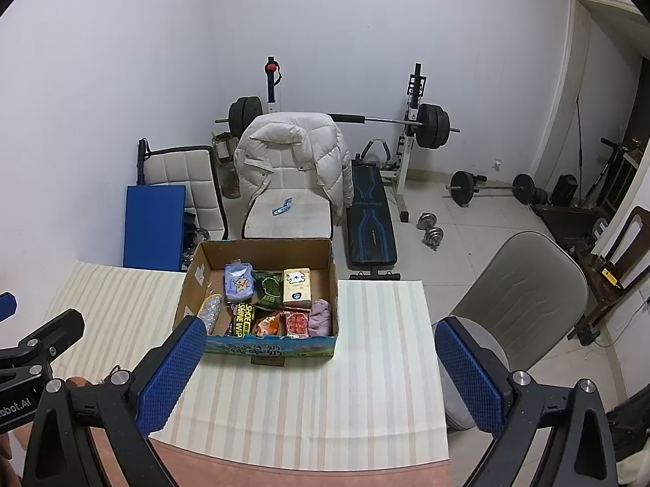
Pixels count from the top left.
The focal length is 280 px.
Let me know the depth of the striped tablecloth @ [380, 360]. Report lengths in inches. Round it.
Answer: 22
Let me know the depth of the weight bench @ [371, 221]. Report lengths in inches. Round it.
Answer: 68
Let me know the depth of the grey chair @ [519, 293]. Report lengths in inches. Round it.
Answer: 29
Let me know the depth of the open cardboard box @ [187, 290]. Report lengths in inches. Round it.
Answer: 22
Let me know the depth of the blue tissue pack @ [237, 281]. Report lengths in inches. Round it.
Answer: 26
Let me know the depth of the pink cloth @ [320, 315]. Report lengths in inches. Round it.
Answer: 22
